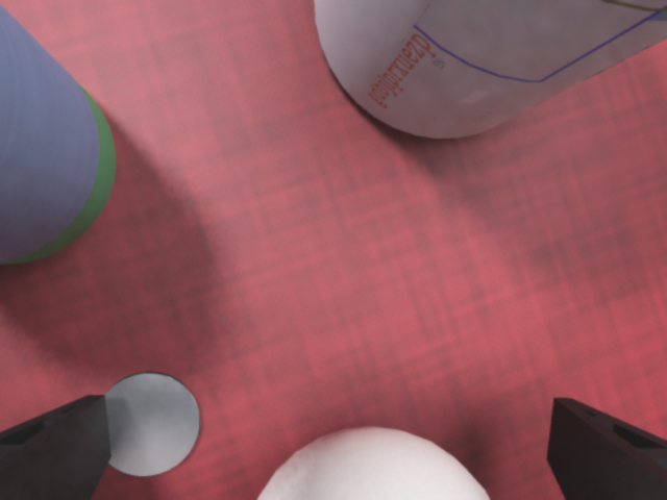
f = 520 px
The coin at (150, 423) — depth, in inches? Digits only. 5.0
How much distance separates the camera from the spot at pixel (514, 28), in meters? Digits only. 0.075
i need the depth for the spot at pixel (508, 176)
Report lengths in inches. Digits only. 5.7
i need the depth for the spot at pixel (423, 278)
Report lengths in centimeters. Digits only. 14.1
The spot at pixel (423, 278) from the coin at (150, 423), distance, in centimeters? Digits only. 7.8
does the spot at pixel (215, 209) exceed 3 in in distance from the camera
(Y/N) Y
